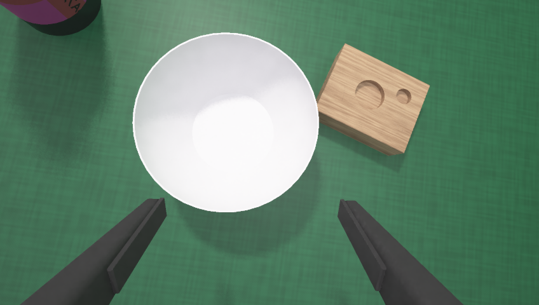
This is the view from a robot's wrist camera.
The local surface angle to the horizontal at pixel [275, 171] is 56°.
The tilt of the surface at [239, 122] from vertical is 90°.
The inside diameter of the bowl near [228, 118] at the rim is 117 mm.
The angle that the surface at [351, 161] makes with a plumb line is 90°.
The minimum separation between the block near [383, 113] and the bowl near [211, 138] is 19 mm.
